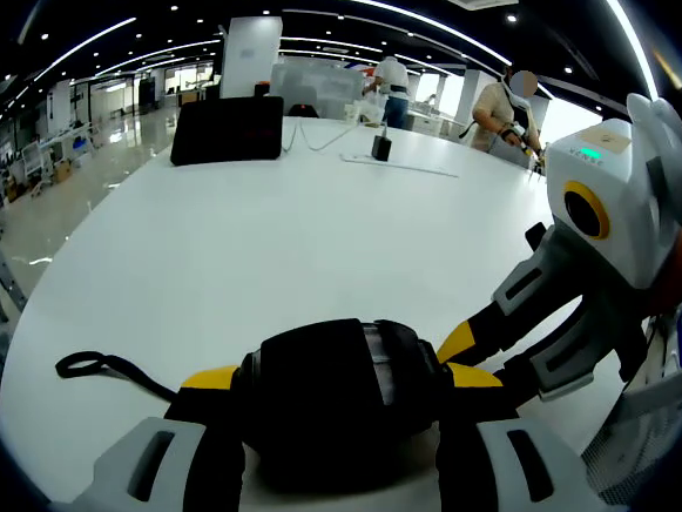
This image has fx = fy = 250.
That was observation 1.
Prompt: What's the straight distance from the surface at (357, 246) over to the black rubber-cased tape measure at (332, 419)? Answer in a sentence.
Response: The segment joining the surface at (357, 246) and the black rubber-cased tape measure at (332, 419) has a length of 21.7 centimetres.

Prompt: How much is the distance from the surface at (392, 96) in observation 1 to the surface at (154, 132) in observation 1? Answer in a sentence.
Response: The straight-line distance between the surface at (392, 96) in observation 1 and the surface at (154, 132) in observation 1 is 392.2 centimetres.

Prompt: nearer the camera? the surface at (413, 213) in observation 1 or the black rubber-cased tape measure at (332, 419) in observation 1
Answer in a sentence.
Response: The surface at (413, 213) in observation 1 and the black rubber-cased tape measure at (332, 419) in observation 1 differ in depth, and the closer of them is the black rubber-cased tape measure at (332, 419) in observation 1.

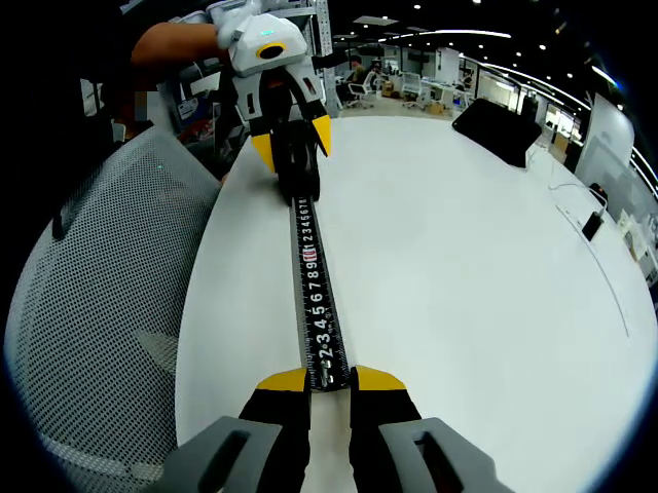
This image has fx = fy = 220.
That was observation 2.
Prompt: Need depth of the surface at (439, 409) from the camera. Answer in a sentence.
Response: In this image, the depth of the surface at (439, 409) is roughly 10.0 centimetres.

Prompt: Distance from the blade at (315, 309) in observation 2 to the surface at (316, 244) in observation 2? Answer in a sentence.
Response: The real-world distance between the surface at (316, 244) in observation 2 and the blade at (315, 309) in observation 2 is approximately 6.0 centimetres.

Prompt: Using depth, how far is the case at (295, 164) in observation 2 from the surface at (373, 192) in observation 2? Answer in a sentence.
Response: The Euclidean distance from the case at (295, 164) in observation 2 to the surface at (373, 192) in observation 2 measures 9.3 centimetres.

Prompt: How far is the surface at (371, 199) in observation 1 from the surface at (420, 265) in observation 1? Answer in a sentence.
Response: distance from the surface at (371, 199) in observation 1 to the surface at (420, 265) in observation 1 is roughly 15.4 centimetres

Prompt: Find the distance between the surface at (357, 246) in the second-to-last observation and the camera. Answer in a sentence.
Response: The surface at (357, 246) in the second-to-last observation appears at a camera distance of 27.2 centimetres.

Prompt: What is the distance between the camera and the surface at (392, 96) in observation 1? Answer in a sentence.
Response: The camera depth at the surface at (392, 96) in observation 1 is 239.1 centimetres.

